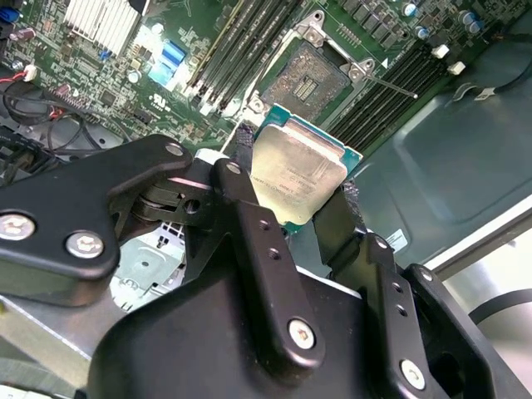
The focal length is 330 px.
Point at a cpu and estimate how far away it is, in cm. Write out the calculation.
Pixel: (295, 170)
Edge pixels: (253, 145), (330, 197)
Span in pixels = √((330 - 253)² + (197 - 145)²) = 93 px
Physical span ≈ 4.3 cm
Depth = focal length · physical span / span in pixels = 330 · 4.3 / 93 = 15.3 cm
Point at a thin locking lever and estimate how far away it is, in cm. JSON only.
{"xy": [397, 87], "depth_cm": 27.3}
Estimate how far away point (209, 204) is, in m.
0.106
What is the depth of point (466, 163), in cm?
21.7
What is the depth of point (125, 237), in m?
0.095
